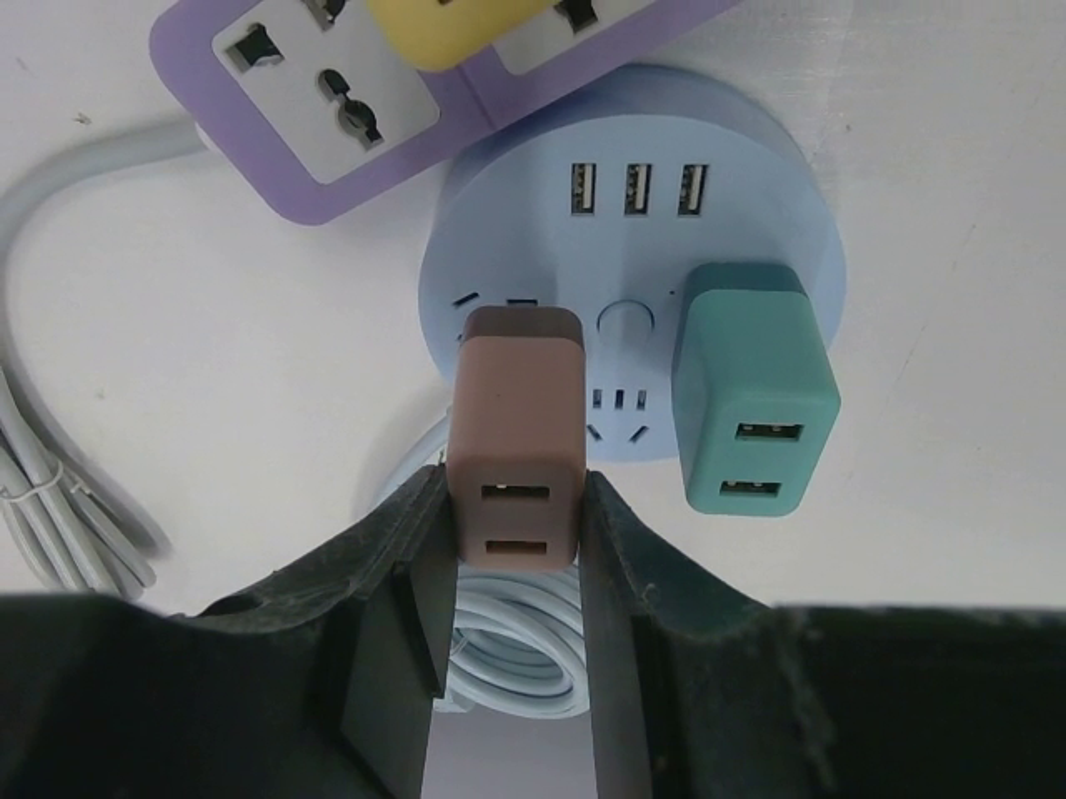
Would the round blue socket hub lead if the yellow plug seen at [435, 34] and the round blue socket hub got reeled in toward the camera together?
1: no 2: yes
1
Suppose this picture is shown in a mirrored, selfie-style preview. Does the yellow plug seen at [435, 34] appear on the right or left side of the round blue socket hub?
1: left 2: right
2
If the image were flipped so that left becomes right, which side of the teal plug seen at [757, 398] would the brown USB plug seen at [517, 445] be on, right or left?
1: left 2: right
2
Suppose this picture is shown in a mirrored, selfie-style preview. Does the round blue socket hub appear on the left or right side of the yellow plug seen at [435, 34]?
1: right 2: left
2
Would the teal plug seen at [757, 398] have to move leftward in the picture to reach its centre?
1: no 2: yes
2
